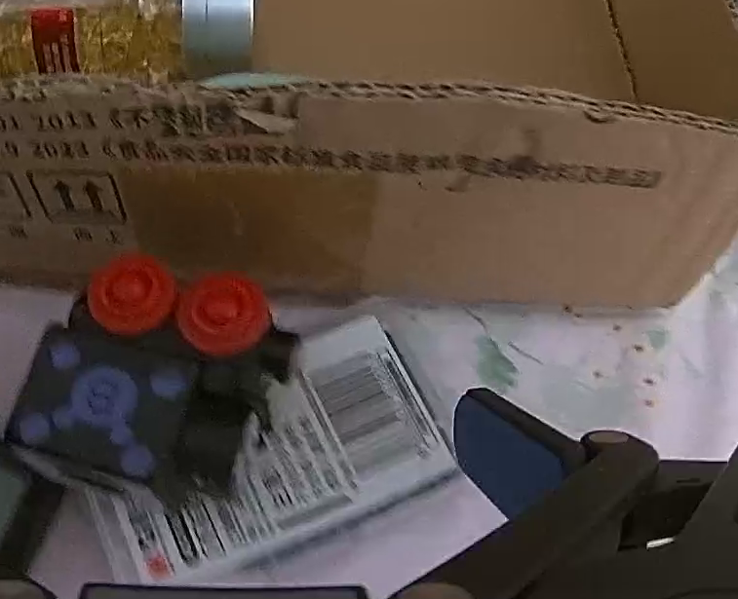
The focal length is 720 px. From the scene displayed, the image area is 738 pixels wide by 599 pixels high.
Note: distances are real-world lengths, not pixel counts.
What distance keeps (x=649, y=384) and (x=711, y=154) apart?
0.077 meters

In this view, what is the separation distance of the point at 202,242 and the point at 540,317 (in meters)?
0.095

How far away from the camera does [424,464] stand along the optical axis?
0.549 feet

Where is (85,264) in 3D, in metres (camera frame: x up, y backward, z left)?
(0.008, -0.175, 0.072)

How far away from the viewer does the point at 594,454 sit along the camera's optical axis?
0.098 meters

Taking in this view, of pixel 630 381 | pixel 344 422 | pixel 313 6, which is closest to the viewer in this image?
pixel 344 422

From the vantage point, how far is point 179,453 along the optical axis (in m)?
0.134

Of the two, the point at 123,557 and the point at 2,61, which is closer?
the point at 123,557

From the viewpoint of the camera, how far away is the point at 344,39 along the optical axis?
8.86 inches

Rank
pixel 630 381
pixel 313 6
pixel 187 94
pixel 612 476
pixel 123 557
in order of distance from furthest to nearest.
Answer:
pixel 313 6 → pixel 630 381 → pixel 123 557 → pixel 187 94 → pixel 612 476

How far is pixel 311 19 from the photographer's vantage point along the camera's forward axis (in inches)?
8.98

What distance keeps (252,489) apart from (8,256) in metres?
0.087

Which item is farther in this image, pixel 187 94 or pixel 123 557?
pixel 123 557

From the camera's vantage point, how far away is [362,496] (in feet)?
0.530

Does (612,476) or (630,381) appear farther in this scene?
(630,381)

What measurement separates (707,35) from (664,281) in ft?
0.221

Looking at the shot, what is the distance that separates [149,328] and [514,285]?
9.1 cm

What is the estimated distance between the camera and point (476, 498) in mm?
174

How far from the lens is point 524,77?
222 mm

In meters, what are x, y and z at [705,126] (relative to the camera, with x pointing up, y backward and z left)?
(0.032, -0.133, -0.070)

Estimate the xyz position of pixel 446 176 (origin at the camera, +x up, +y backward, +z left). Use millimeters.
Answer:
(24, -145, -16)

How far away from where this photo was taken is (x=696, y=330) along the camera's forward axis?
0.204m

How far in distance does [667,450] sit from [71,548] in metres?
0.155
